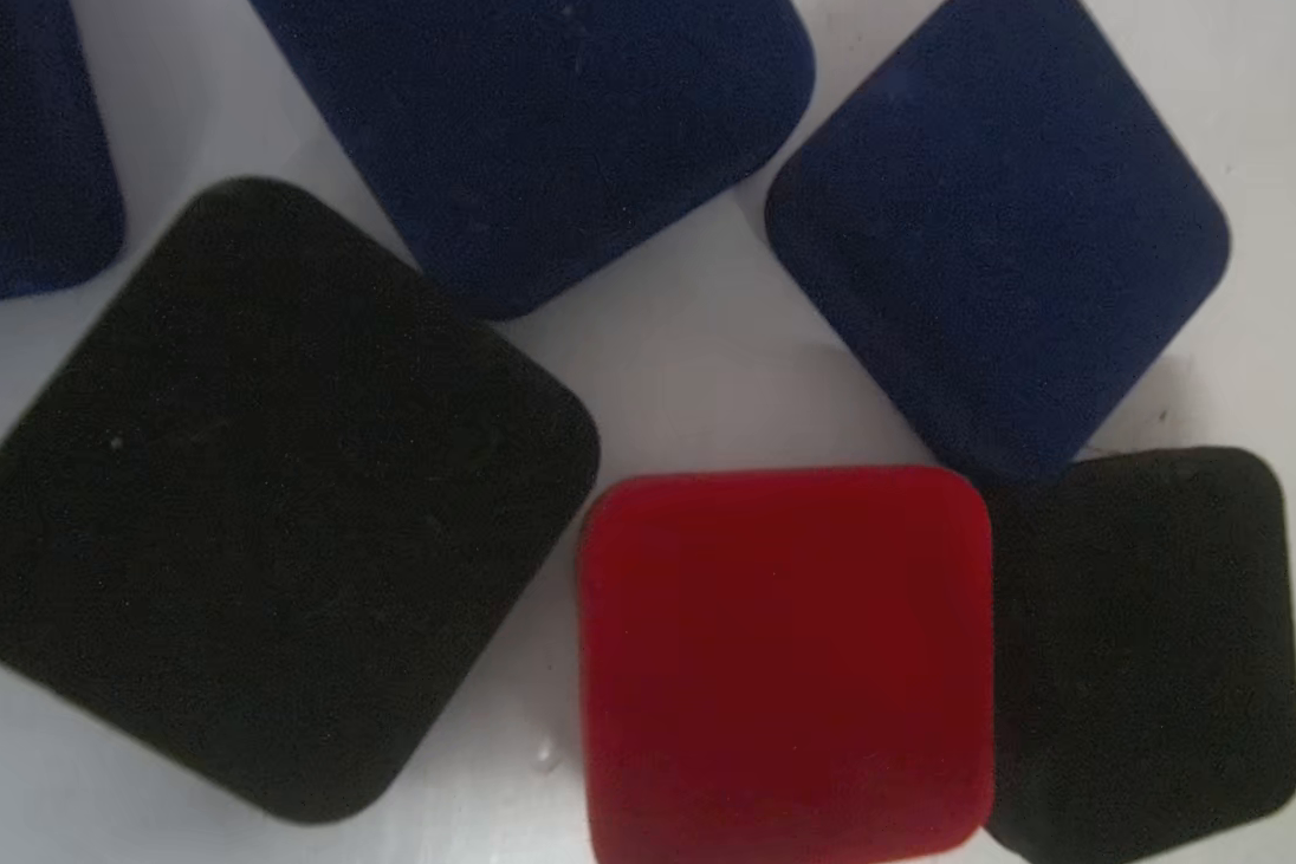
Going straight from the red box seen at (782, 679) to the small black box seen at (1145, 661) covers 7 cm.
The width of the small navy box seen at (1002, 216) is 6 cm.
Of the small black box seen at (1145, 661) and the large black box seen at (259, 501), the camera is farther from the small black box.
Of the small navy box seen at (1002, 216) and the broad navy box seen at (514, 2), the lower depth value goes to the broad navy box.
